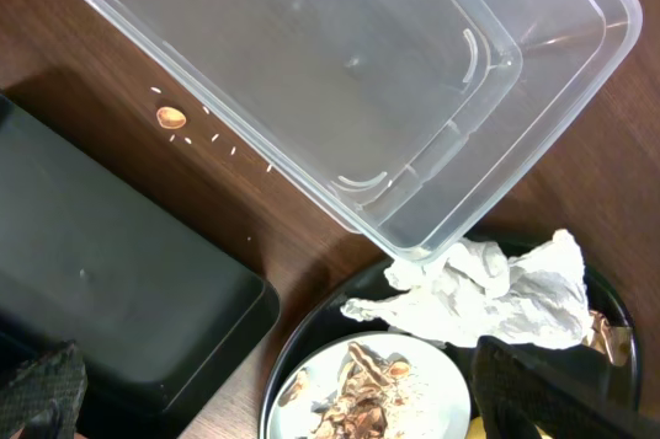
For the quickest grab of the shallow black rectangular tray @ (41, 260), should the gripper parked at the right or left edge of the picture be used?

Left.

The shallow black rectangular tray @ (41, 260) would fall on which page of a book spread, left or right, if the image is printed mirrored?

Right.

